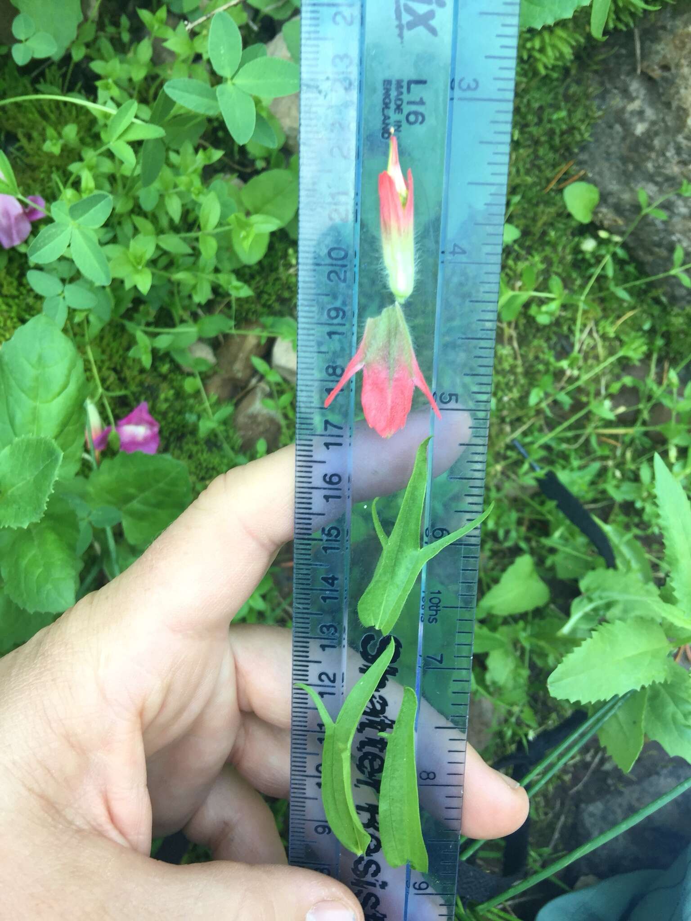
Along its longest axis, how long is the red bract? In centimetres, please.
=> 2.5 cm
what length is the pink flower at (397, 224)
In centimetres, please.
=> 3.3 cm
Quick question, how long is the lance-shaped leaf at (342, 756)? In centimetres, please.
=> 4.0 cm
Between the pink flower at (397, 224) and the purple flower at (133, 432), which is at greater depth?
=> the purple flower
